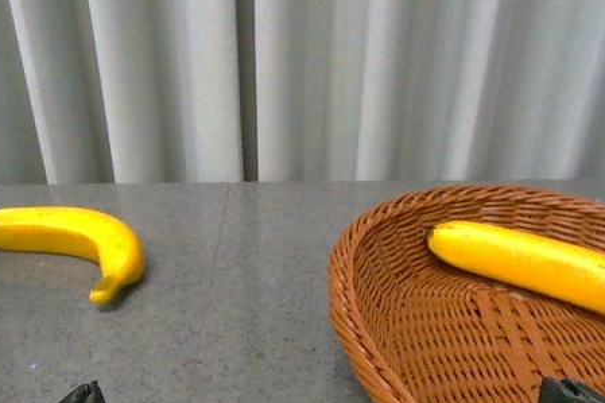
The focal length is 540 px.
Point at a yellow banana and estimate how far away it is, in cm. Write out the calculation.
Position in the image: (589, 279)
Edge pixels: (556, 298), (574, 244)
Span in pixels = √((574 - 556)² + (298 - 244)²) = 57 px
Real span ≈ 3.9 cm
Distance = focal length · real span / span in pixels = 540 · 3.9 / 57 = 36.9 cm
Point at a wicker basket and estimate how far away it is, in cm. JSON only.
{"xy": [452, 348], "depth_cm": 33.8}
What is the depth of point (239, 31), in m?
0.578
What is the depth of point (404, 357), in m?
0.330
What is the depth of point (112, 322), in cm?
38.8
